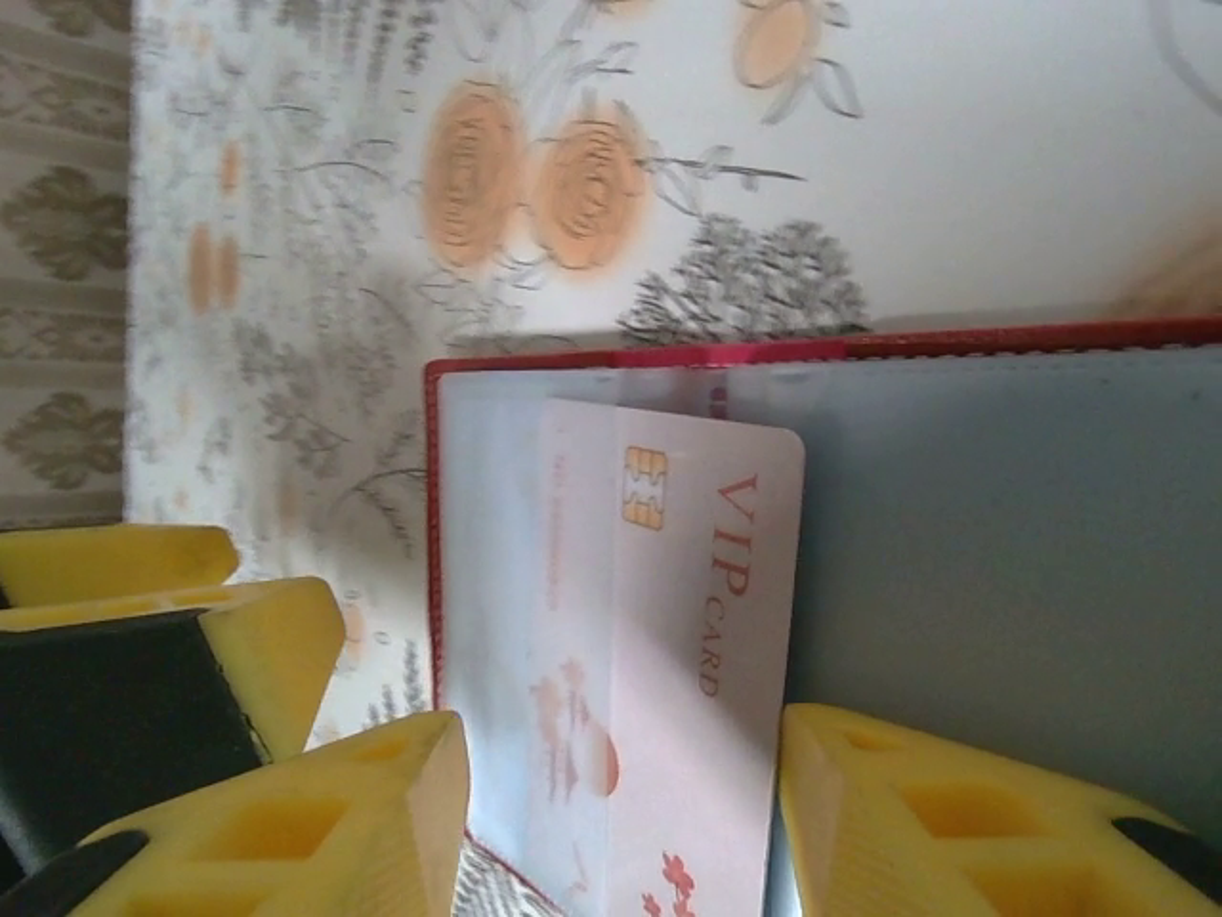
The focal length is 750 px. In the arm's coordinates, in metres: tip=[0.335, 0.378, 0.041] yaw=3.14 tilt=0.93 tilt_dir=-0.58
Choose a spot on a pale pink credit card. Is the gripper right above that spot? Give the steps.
Pale pink credit card: at (697, 612)
Spot straight below the gripper: (726, 707)
Error right in the image ≈ -0.005 m
Error up in the image ≈ 0.013 m
Image right, in the arm's axes = (cos(yaw), sin(yaw)) = (cos(3.14), sin(3.14)) = (-1.000, 0.002)
Image up, in the arm's axes = (-sin(yaw), cos(yaw)) = (-0.002, -1.000)
Move = error right × image right + error up × image up = -0.005 × (-1.000, 0.002) + 0.013 × (-0.002, -1.000) = (0.005, -0.013) m
Target = tip + move = (0.335, 0.378) + (0.005, -0.013) = (0.340, 0.365) m
Length of the move = √(0.005² + (-0.013)²) = 0.014 m
Lined up (within 0.02 m)? 0.014 < 0.02, so yes
